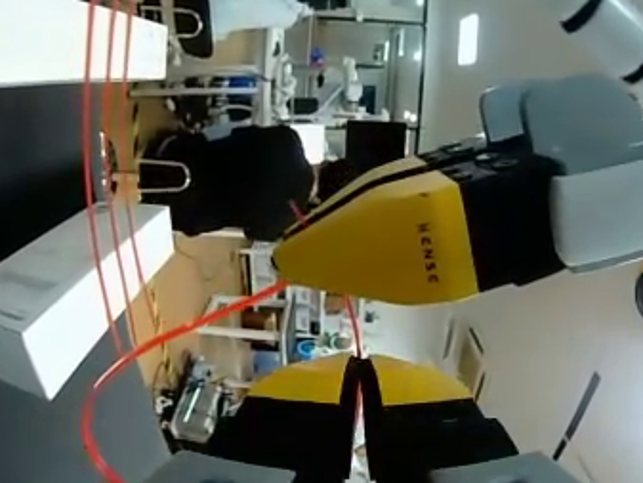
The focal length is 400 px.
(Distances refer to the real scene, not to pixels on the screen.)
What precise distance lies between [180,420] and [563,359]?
254.7cm

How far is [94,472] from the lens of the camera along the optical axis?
420mm

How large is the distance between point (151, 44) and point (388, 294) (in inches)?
15.37

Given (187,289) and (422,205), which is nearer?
(422,205)

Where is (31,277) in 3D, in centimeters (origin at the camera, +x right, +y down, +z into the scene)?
(-24.5, 4.0, 27.5)

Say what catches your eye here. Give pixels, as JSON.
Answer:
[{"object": "fine red tape strand", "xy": [218, 314]}]

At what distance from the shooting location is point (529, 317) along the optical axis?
2.843m

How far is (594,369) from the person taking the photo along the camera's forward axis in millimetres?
1928

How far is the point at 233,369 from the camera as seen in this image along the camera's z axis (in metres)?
4.357

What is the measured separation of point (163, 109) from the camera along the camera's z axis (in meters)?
2.270

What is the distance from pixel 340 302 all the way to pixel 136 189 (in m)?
3.321

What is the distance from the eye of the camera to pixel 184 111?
2503 mm

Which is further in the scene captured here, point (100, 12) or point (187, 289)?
point (187, 289)

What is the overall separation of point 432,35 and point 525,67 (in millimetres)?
2693

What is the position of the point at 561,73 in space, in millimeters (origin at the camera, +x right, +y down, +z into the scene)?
(1694, -1146, 2290)

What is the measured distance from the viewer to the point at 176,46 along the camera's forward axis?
126.8cm

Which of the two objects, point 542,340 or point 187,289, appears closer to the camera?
point 542,340

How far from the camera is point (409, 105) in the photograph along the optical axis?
5469mm
